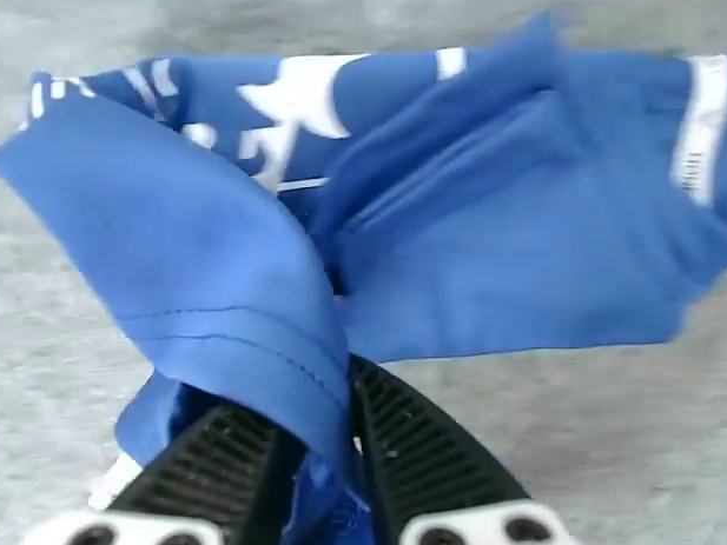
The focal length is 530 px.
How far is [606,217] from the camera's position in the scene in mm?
188

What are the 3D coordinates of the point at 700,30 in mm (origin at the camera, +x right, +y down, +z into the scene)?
(108, -78, 173)

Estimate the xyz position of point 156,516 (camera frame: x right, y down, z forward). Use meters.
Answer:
(-0.030, 0.035, 0.077)

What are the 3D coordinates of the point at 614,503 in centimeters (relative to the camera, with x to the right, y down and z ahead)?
(12.8, 11.7, 27.8)

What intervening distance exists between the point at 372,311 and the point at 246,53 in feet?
0.320

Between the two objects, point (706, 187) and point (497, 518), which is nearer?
point (497, 518)

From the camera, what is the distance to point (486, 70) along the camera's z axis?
16.5cm

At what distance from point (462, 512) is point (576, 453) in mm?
210

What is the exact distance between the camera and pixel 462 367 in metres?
0.236

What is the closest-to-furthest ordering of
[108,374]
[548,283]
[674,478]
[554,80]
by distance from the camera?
[554,80] → [548,283] → [108,374] → [674,478]

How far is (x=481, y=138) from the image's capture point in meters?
0.173

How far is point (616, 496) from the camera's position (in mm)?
276

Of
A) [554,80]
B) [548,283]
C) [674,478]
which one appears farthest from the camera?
[674,478]

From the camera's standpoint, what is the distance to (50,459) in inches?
10.12

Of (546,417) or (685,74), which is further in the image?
(546,417)

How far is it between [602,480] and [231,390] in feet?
0.773

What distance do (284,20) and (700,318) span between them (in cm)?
19.9

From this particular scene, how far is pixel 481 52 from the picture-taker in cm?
16.9

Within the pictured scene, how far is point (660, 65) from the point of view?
0.175 meters

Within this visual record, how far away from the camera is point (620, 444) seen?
0.259 m

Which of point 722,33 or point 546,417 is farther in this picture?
point 546,417

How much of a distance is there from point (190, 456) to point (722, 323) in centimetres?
22.5

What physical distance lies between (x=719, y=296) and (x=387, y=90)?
16.1cm
